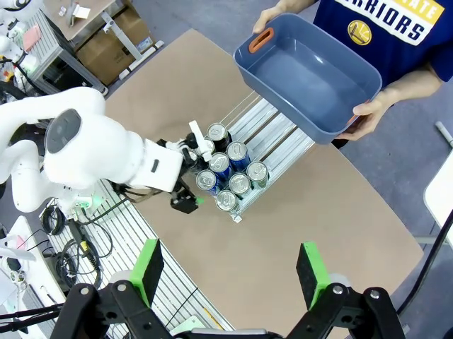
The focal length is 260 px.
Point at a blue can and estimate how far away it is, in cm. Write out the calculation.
Position in the image: (219, 164)
Opposite edges: (214, 173), (229, 160)
Span in the image = √((229 - 214)² + (173 - 160)²) = 20 px
Real span ≈ 4.7 cm
Depth = focal length × real span / span in the image = 260 × 4.7 / 20 = 61.1 cm
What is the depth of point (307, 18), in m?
1.780
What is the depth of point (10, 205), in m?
1.979
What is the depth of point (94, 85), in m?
1.784
